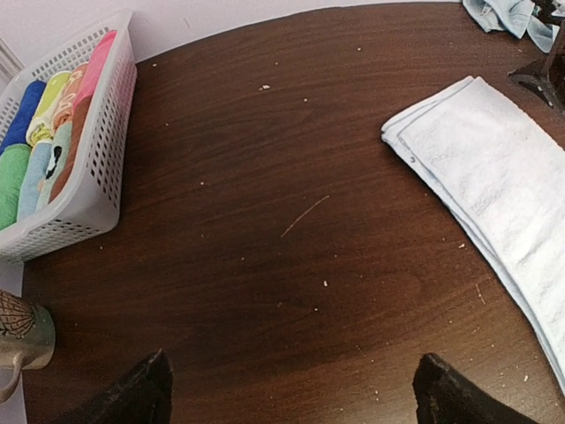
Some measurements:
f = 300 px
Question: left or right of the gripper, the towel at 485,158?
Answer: right

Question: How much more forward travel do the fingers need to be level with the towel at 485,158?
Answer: 18.0cm

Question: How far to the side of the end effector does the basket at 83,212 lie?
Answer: left 17.6cm

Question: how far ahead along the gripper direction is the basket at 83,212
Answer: 12.8cm

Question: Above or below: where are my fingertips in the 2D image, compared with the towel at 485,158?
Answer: below

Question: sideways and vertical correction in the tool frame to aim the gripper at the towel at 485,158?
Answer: right 18.4cm and up 4.3cm

